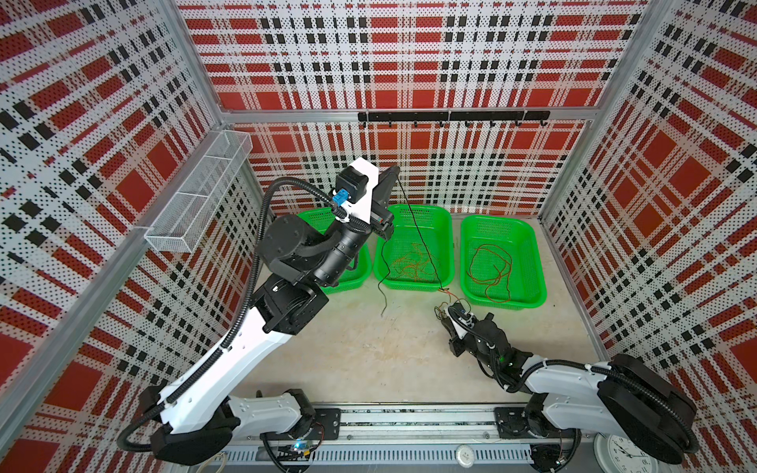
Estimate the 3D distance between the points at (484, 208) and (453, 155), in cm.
32.1
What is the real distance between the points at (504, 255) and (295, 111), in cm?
88.4
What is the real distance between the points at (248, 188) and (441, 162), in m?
0.741
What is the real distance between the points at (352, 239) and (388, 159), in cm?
73.3
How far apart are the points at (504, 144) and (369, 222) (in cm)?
81.7
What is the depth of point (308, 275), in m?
0.383
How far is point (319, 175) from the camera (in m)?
1.117
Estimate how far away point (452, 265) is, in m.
0.965
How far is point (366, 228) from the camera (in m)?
0.416
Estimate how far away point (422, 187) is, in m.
1.193
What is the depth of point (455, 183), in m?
1.174
